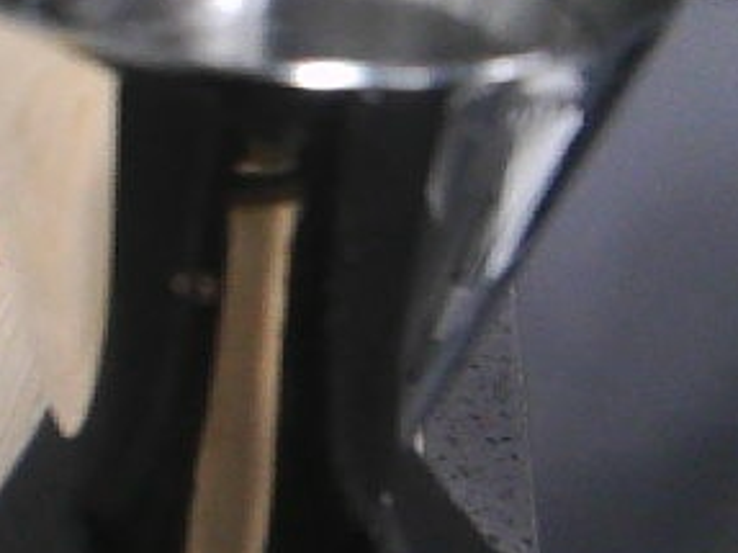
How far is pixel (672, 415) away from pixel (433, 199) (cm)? 85.1 centimetres.
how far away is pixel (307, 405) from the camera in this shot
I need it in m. 0.073 metres.
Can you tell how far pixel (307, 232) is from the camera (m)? 0.063 metres.
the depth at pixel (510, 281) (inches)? 3.2 inches.
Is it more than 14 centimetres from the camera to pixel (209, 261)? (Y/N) N.
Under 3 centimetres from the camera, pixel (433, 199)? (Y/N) N.
